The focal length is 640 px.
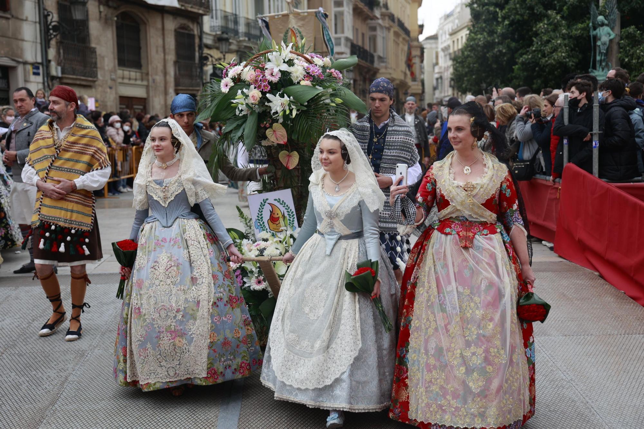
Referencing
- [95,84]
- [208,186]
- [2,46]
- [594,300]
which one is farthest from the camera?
[95,84]

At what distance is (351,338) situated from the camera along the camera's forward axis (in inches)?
139

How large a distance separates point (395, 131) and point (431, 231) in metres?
1.23

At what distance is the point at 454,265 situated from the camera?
3484mm

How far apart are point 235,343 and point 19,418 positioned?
4.47 ft

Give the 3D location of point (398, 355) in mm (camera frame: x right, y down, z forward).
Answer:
(426, 788, 3580)

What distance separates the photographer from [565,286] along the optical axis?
6453 mm

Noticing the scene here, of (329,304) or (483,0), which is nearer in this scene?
(329,304)

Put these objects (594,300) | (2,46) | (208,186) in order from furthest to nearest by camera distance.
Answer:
1. (2,46)
2. (594,300)
3. (208,186)

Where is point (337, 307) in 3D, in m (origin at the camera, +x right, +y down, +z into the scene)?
(0.09, 0.53, 3.63)

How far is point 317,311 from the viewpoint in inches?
144

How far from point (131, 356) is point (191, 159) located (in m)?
1.31

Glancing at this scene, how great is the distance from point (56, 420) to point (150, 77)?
21.8 m

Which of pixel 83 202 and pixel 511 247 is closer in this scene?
pixel 511 247

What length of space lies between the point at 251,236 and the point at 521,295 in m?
2.15

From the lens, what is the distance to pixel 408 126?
15.7ft

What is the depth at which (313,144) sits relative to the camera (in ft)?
15.1

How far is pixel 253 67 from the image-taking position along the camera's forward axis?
4.50 m

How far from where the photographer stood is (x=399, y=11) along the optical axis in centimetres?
6166

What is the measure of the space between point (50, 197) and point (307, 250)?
243cm

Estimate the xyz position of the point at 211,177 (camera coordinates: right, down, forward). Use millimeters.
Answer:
(-757, -255, 4363)

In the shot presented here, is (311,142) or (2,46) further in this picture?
(2,46)

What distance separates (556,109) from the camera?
326 inches
